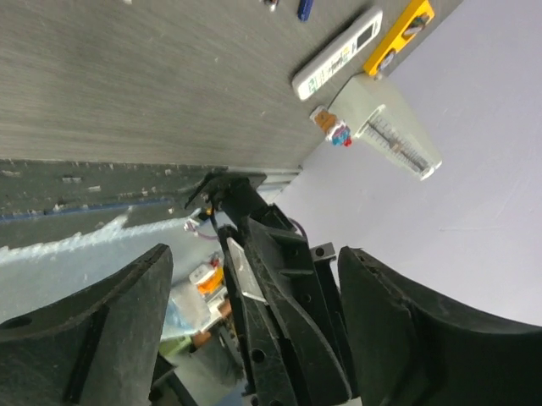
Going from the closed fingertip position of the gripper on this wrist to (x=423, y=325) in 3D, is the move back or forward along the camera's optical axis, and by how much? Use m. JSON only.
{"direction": "back", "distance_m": 0.078}

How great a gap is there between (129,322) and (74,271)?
1.379 feet

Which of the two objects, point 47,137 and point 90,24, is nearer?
point 90,24

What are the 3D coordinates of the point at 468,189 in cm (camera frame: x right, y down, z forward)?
(40.3, -2.7, 74.4)

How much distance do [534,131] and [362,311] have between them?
77.1 centimetres

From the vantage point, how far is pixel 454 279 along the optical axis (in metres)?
0.77

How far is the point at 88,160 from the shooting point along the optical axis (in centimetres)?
30.4

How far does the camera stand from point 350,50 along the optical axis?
44.6cm

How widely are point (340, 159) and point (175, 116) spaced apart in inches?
21.92

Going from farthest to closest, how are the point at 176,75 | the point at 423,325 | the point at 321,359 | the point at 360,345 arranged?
1. the point at 176,75
2. the point at 321,359
3. the point at 360,345
4. the point at 423,325

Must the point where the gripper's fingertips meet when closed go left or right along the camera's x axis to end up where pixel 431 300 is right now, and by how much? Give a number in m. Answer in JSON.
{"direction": "right", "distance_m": 0.042}

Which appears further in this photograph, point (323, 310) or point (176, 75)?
point (176, 75)

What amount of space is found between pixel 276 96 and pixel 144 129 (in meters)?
0.19

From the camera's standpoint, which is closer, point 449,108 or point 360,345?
point 360,345

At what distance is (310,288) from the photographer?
229 mm

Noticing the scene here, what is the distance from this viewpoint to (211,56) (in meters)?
0.31

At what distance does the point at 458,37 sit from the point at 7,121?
78.8 centimetres

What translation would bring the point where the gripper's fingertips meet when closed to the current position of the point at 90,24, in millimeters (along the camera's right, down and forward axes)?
(-100, -122, 59)

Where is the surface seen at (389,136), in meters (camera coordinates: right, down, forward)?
(0.200, -0.111, 0.614)

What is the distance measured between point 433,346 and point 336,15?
40.8 cm

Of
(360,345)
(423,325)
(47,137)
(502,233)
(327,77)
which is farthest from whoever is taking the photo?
(502,233)

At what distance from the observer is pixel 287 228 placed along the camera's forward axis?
0.55 metres

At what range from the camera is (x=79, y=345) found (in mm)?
67

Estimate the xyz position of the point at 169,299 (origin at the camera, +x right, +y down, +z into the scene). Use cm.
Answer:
(-23.9, 22.9, 85.8)

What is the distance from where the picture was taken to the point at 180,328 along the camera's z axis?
0.86 metres

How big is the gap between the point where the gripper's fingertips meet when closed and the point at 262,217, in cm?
42.1

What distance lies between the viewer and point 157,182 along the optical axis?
16.51 inches
